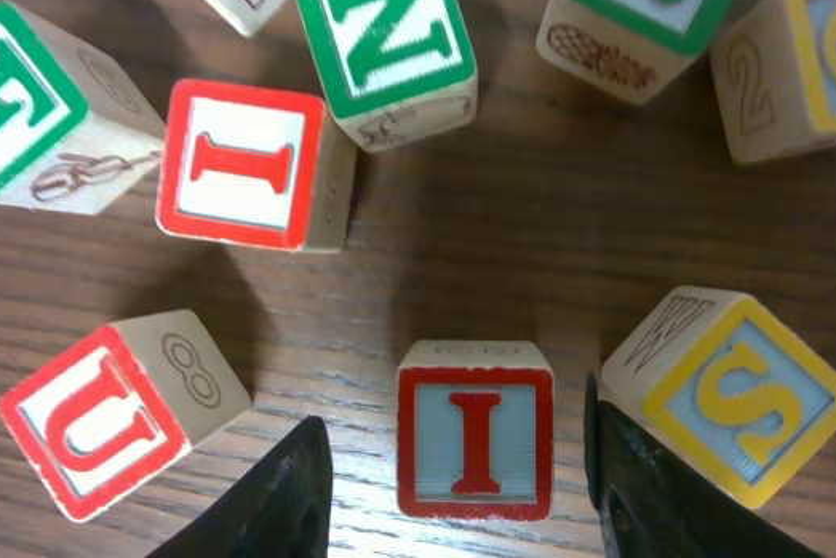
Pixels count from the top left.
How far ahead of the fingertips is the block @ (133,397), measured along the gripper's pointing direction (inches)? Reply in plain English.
Along where the gripper points, the separation between its tips and the block @ (133,397) is 0.4 inches.
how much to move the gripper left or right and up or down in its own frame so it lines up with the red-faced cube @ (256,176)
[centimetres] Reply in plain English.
To center the red-faced cube @ (256,176) on the tool axis, the gripper moves 3.7 centimetres to the left and 4.5 centimetres up.
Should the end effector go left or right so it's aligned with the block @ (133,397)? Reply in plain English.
Aligning the TCP with the block @ (133,397) requires a shift to the left.
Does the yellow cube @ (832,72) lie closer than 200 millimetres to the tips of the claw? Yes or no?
Yes.
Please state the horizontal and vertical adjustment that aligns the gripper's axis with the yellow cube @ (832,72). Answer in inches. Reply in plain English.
Aligning the claw with the yellow cube @ (832,72) in gripper coordinates takes 2.8 inches to the right and 2.5 inches up.
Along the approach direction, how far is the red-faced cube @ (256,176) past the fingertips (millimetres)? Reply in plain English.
The axial distance from the jaws to the red-faced cube @ (256,176) is 27 millimetres.
